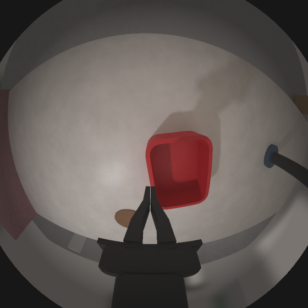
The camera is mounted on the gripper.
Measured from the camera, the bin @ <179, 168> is 25.6 centimetres away.
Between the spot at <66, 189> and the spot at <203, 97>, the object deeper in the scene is the spot at <66, 189>.
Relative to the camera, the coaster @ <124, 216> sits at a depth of 30.8 centimetres.
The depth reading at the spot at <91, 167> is 25.7 centimetres.
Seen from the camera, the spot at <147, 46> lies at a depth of 16.8 centimetres.
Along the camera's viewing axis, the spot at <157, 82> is 19.8 centimetres out.
